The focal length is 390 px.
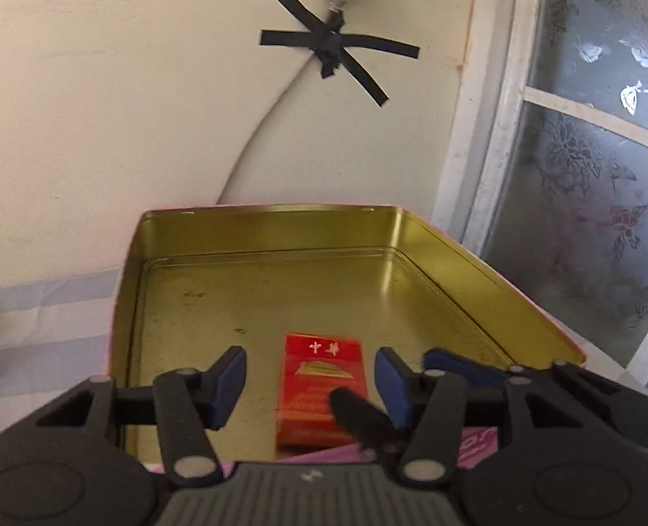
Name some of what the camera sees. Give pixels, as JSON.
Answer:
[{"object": "frosted window", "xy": [632, 137]}, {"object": "red cigarette pack", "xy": [321, 391]}]

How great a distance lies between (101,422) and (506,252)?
61.4cm

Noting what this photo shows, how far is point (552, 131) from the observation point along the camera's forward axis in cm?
46.4

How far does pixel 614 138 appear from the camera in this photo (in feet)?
1.261

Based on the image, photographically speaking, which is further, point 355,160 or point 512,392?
point 355,160

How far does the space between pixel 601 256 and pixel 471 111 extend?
0.282m

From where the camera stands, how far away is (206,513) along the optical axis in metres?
0.048

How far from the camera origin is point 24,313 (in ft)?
0.901

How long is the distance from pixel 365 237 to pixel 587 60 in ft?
1.326

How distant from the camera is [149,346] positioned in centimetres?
27.3

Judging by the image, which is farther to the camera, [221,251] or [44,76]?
[221,251]

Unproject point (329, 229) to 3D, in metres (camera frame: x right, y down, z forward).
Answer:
(0.006, -0.038, 0.437)

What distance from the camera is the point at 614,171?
15.52 inches

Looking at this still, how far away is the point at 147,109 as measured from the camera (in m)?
0.329

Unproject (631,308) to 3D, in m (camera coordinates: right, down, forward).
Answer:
(0.410, 0.058, 0.397)

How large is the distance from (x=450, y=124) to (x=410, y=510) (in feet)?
1.940

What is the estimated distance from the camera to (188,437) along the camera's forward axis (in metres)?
0.069

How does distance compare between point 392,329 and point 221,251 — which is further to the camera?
point 221,251
